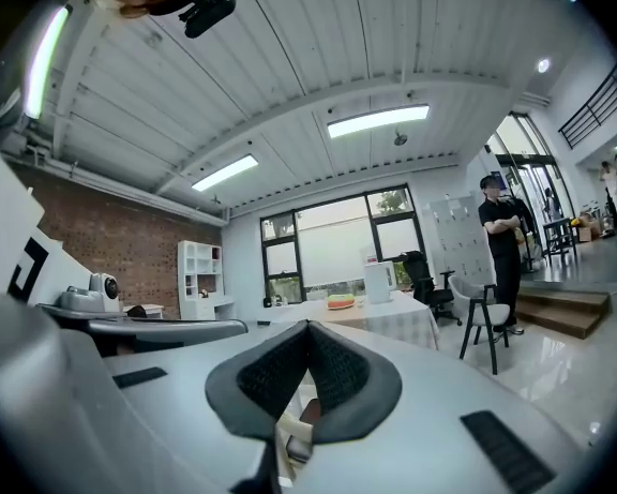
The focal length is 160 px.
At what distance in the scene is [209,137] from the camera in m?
1.712

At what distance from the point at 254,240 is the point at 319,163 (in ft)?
7.333

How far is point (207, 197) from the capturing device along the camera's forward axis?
3142mm

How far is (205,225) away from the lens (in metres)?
3.548

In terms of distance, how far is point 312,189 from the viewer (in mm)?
3250

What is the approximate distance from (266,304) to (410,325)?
3277 mm

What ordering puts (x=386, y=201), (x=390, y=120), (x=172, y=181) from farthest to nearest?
1. (x=386, y=201)
2. (x=172, y=181)
3. (x=390, y=120)

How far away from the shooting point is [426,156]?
8.164 feet

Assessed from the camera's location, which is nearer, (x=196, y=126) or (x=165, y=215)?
(x=196, y=126)

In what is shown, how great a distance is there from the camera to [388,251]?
9.807ft

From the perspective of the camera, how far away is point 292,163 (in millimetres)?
2584

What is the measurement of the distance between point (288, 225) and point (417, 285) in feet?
9.404

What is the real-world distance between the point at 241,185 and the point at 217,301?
2.399 metres

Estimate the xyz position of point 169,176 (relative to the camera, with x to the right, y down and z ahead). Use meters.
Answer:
(-2.332, -1.173, 2.090)

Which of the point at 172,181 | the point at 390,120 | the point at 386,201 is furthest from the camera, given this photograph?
the point at 386,201

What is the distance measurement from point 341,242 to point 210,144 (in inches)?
113.21

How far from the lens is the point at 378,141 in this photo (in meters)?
2.190

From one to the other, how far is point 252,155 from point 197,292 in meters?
2.745

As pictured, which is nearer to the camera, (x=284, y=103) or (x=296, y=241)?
(x=284, y=103)

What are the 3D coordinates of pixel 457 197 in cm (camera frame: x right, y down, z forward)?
(244.5, -79.8, 200.5)

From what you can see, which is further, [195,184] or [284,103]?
[195,184]

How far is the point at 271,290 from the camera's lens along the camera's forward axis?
12.195 ft

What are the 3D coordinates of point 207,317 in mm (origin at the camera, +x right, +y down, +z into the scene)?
(-1869, 1312, 2581)
